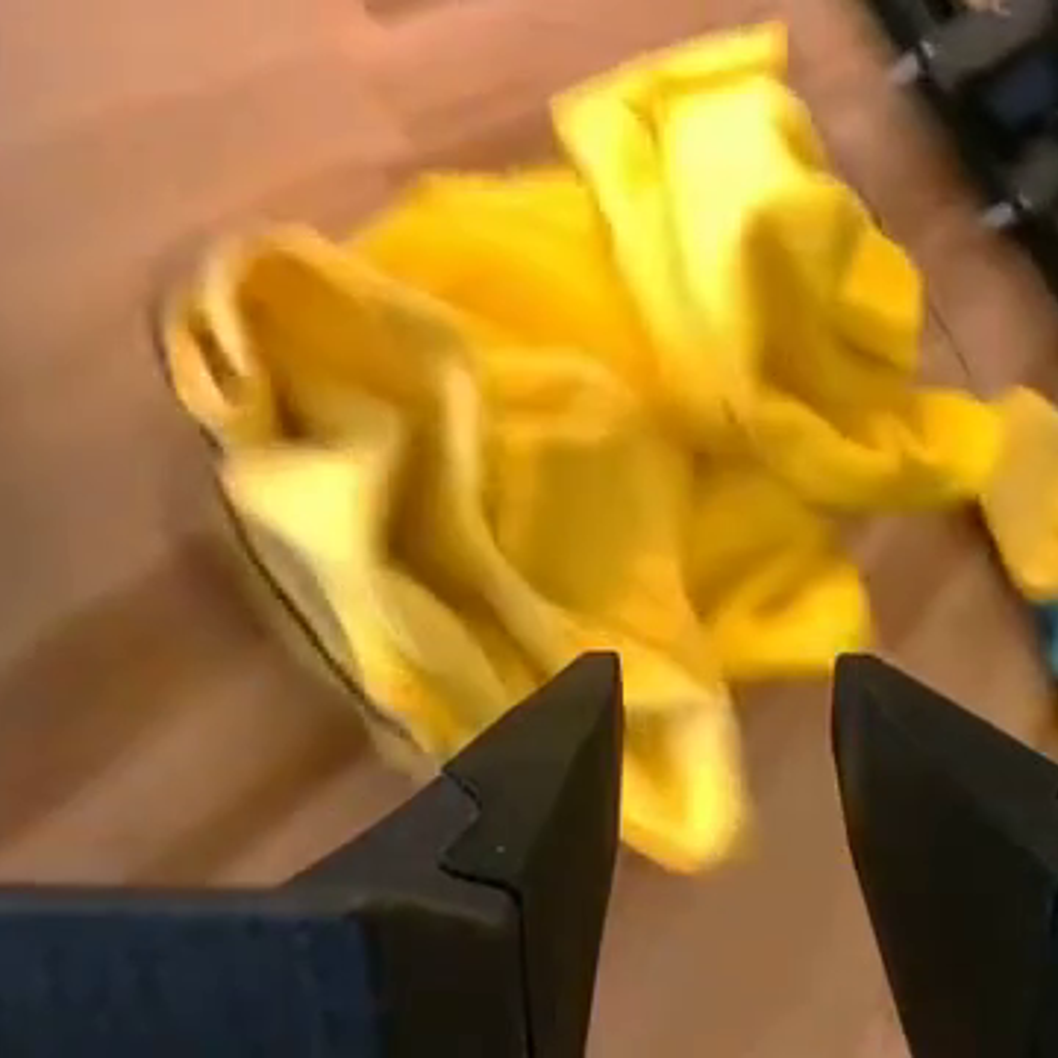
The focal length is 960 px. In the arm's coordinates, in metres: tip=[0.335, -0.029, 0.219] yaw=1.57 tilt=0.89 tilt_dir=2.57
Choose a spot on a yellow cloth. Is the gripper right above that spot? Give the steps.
Yellow cloth: at (559, 398)
Going straight down, the gripper lands at: (280, 826)
Gap right in the image: about 0.030 m
Gap up in the image: about 0.101 m
Image right, in the arm's axes = (cos(yaw), sin(yaw)) = (cos(1.57), sin(1.57)) = (0.001, 1.000)
Image up, in the arm's axes = (-sin(yaw), cos(yaw)) = (-1.000, 0.001)
Move = gap right * image right + gap up * image up = 0.030 * (0.001, 1.000) + 0.101 * (-1.000, 0.001) = (-0.101, 0.030) m
Goal = tip + move = (0.335, -0.029) + (-0.101, 0.030) = (0.234, 0.001) m
Length of the move = sqrt((-0.101)^2 + 0.030^2) = 0.105 m
Lined up (within 0.02 m)? 0.105 >= 0.02, so no
